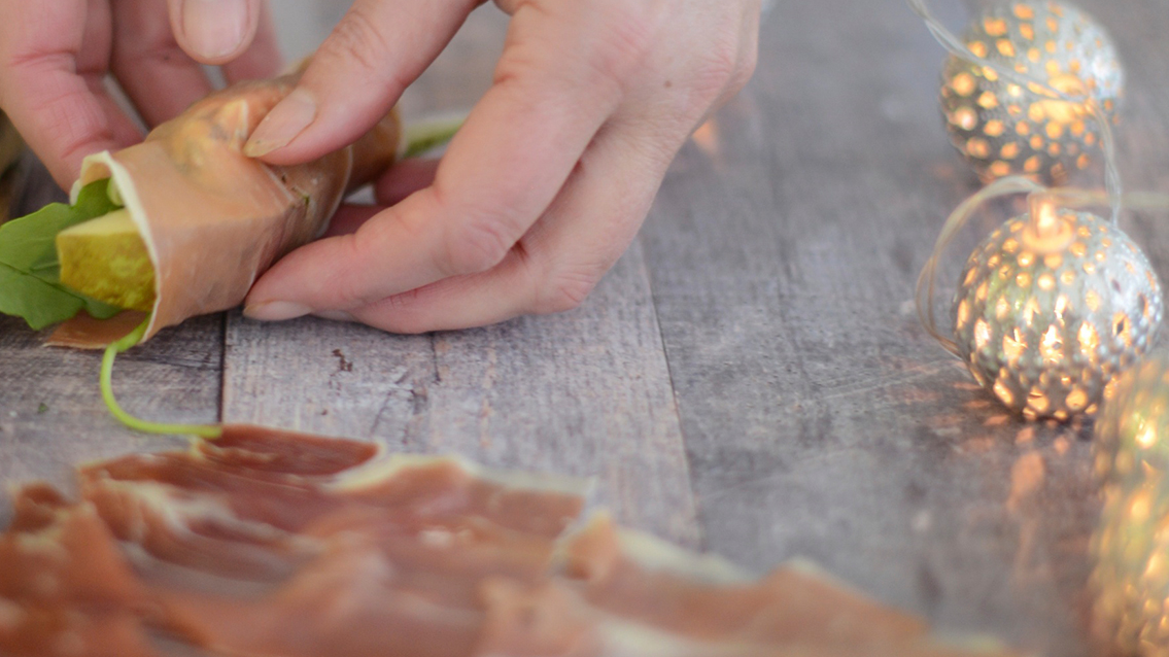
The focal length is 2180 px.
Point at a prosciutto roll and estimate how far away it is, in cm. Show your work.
Position in the image: (220, 205)
Endpoints: (53, 336), (392, 107)
Size in the image = sqrt((392 - 53)^2 + (336 - 107)^2) = 409 px
True size ≈ 9.0 cm
Distance = focal length * true size / size in the image = 2180 * 9.0 / 409 = 48.0 cm
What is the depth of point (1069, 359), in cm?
46.5
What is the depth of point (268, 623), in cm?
40.6
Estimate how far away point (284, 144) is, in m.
0.47
